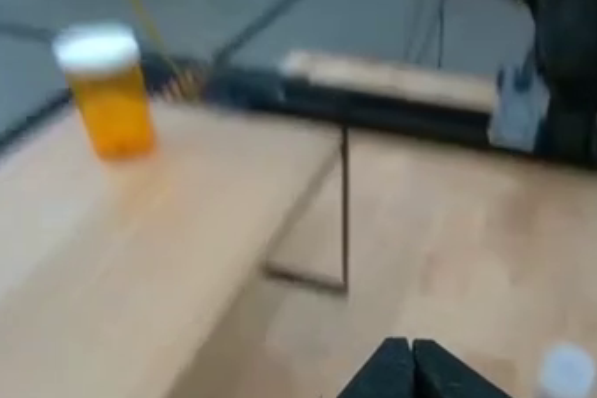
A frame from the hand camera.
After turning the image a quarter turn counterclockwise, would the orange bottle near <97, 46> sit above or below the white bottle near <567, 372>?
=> below
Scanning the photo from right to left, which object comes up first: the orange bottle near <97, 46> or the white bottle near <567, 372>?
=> the white bottle
